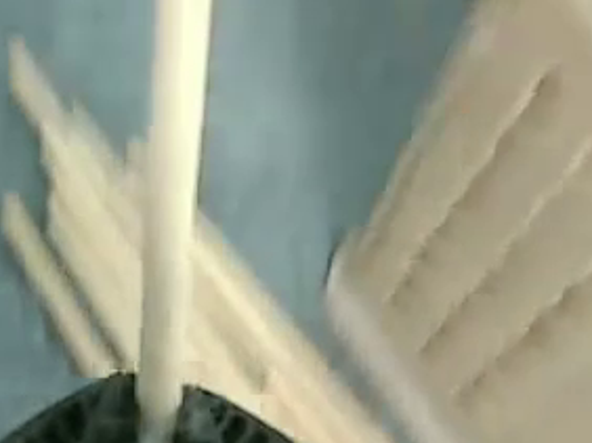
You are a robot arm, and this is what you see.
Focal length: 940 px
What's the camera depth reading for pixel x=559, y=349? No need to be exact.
around 21 centimetres
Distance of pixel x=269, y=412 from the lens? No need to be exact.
around 27 centimetres
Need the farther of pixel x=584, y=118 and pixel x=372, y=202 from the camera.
pixel x=372, y=202
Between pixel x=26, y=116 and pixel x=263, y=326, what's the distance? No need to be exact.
around 10 centimetres
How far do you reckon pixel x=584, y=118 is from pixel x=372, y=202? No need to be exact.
around 14 centimetres
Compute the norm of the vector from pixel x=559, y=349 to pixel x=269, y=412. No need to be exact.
around 9 centimetres
